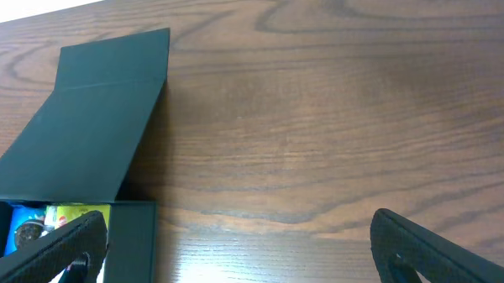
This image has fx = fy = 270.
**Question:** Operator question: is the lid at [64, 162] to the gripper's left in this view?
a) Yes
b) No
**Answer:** a) Yes

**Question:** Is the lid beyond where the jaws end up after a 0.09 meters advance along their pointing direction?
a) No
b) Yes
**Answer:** b) Yes

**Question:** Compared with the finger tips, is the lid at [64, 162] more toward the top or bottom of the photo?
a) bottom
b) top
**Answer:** b) top

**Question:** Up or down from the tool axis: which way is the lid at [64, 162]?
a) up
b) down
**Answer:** b) down

